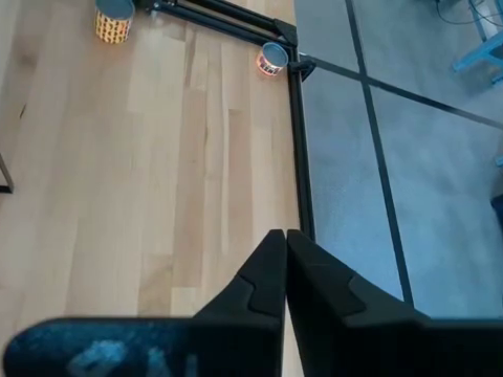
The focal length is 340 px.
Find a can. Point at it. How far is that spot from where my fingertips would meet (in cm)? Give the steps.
Where the fingertips would meet: at (280, 242), depth ≈ 10.9 cm
Can: at (114, 16), depth ≈ 56.7 cm
Forward = object depth - fingertip depth = 56.7 - 10.9 = 45.8 cm
Right of the fingertips ≈ -23.3 cm
Down from the fingertips ≈ -30.1 cm
Distance = √(forward² + right² + down²) = √(45.8² + (-23.3)² + (-30.1)²) = 59.6 cm
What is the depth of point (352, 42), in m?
2.49
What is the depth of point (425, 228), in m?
2.13
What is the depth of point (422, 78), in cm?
275.8
